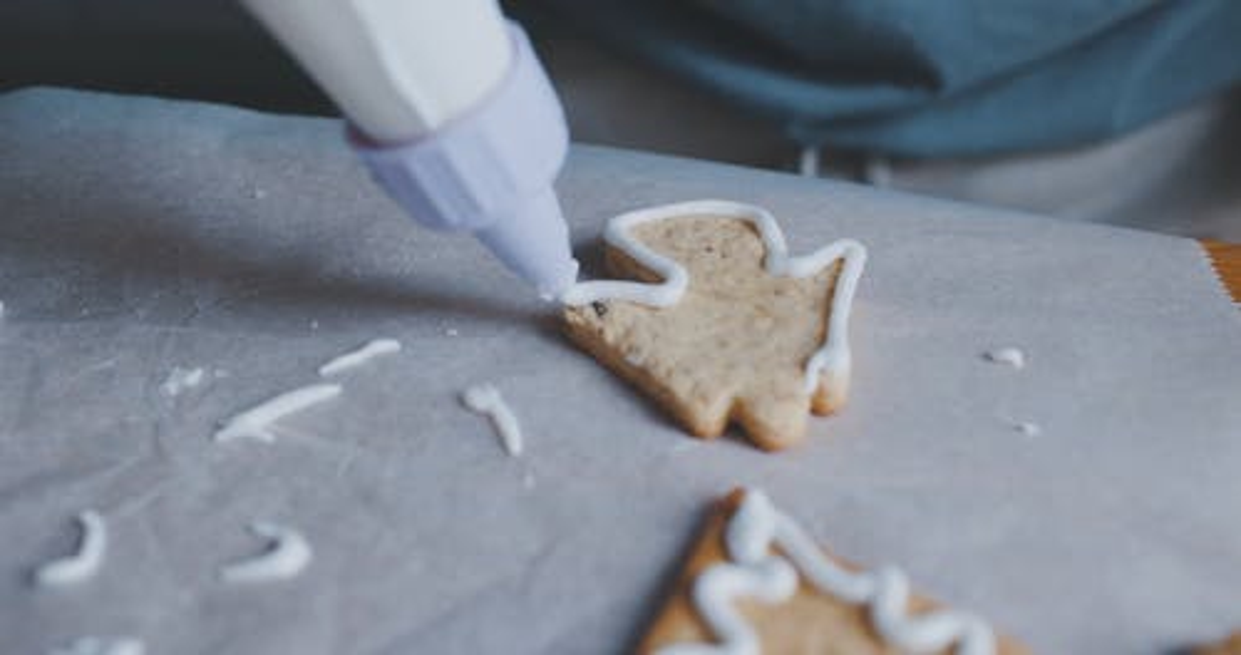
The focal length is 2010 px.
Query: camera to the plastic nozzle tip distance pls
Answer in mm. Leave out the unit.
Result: 393
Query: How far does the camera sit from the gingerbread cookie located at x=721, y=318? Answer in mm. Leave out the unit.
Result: 410
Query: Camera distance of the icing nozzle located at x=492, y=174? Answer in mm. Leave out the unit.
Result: 369
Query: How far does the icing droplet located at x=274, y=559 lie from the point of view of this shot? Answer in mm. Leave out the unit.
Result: 360
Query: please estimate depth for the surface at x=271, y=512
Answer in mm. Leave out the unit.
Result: 375
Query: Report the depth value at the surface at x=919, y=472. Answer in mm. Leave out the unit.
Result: 379
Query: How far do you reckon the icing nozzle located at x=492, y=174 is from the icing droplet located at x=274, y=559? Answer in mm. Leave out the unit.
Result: 80
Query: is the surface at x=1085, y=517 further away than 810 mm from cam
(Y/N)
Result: N
